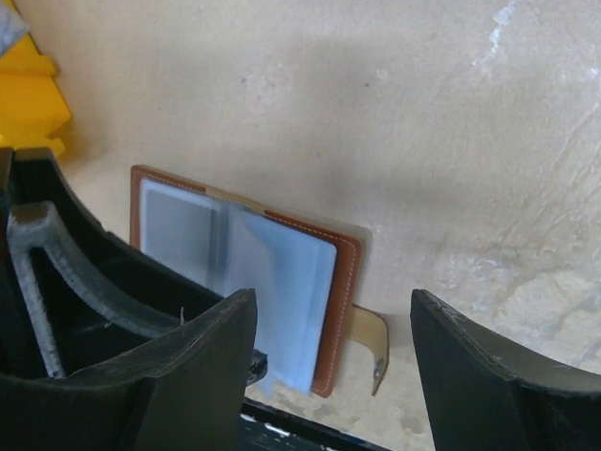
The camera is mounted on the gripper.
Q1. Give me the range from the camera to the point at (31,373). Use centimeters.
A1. 13.6 cm

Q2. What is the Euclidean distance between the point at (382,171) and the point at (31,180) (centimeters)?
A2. 14.6 cm

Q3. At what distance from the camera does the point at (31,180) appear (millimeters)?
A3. 166 mm

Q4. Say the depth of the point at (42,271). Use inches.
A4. 4.9 in

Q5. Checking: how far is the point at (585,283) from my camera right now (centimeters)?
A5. 17.1 cm

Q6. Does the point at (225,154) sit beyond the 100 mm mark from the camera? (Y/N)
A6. Y

